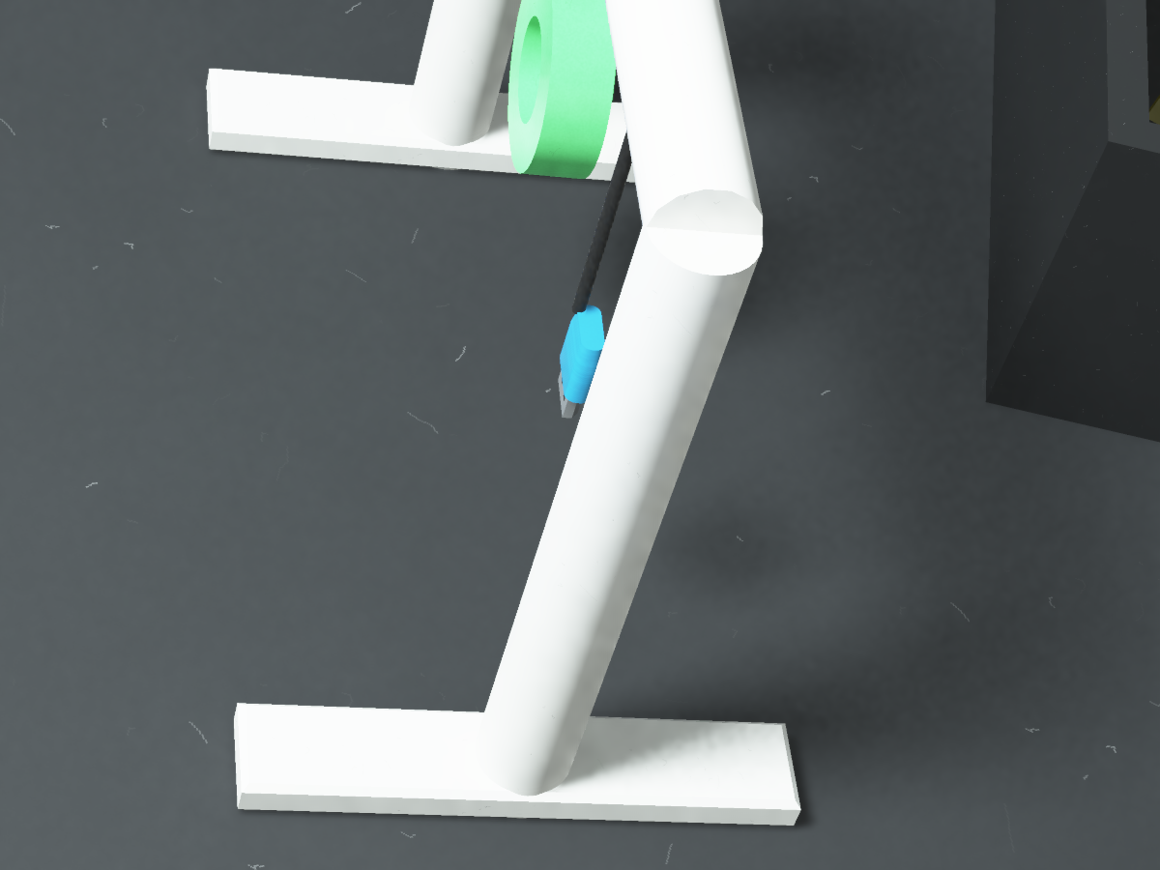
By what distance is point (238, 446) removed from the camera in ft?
3.082

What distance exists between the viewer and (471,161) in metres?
1.035

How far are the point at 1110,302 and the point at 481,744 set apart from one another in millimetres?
262

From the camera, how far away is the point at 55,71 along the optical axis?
1.029 meters

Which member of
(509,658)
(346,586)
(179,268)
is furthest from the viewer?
(179,268)

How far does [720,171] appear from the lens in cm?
71.2

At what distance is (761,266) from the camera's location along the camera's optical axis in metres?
1.040

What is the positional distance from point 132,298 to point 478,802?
213mm

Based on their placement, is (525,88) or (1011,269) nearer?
(525,88)

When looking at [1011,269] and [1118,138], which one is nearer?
[1118,138]

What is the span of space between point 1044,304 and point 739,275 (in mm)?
294

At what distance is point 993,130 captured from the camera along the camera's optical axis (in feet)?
3.640

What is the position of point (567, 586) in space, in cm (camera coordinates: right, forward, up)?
(-0.3, 79.6, -3.9)

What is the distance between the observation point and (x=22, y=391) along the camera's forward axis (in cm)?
93.5

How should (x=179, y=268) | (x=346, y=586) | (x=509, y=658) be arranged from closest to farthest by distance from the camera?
(x=509, y=658) → (x=346, y=586) → (x=179, y=268)

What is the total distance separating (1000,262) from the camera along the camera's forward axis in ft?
3.435

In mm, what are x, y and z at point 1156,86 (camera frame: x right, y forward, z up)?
(213, 1143, 129)

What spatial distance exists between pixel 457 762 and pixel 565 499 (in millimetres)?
117

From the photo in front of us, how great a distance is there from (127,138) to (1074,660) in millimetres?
349

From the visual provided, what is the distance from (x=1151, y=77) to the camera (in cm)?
114.6

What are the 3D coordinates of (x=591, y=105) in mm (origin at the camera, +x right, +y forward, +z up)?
(3, 892, 95)

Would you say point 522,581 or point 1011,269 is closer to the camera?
point 522,581

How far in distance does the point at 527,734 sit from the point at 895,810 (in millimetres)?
125
